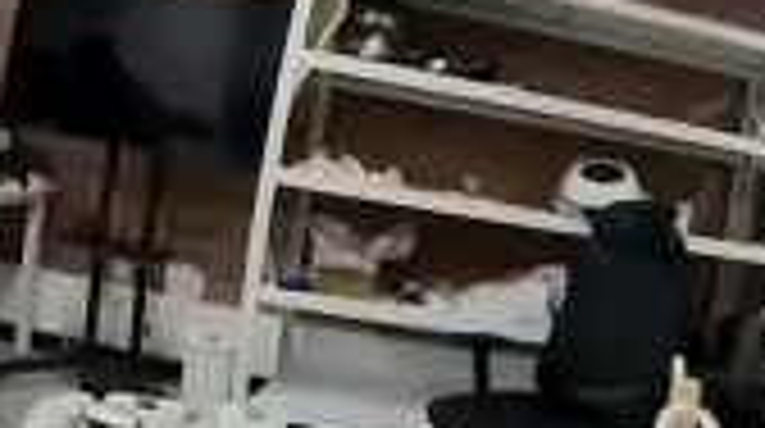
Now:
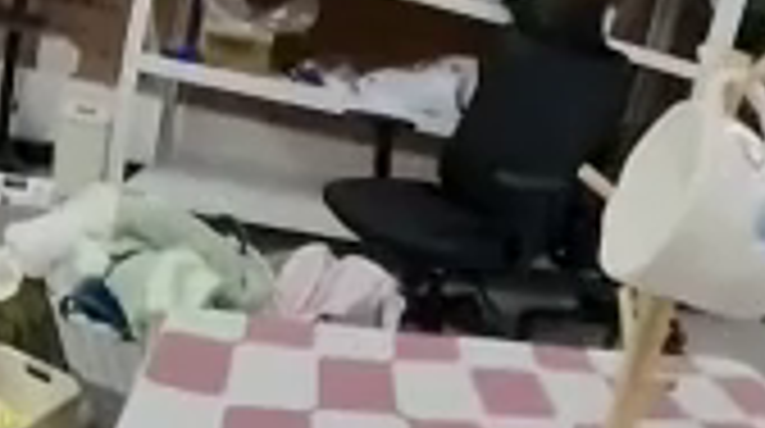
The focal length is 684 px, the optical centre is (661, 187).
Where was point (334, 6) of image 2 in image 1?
[430, 233]
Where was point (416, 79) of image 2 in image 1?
[510, 291]
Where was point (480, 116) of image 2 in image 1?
[571, 321]
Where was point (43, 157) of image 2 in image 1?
[173, 373]
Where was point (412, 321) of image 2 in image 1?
out of view
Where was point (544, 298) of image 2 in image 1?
out of view
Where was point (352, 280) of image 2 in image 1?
out of view
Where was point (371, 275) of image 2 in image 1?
out of view
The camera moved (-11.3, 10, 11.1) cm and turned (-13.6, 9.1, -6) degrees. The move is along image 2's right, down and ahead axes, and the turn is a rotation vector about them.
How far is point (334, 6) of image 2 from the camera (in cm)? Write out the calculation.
Same point in image 1: (430, 233)
Lens distortion: too large to triangulate
Estimated depth ≈ 244.1 cm
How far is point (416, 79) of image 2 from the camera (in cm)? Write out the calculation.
Same point in image 1: (510, 291)
Lens distortion: too large to triangulate
Estimated depth ≈ 225.1 cm
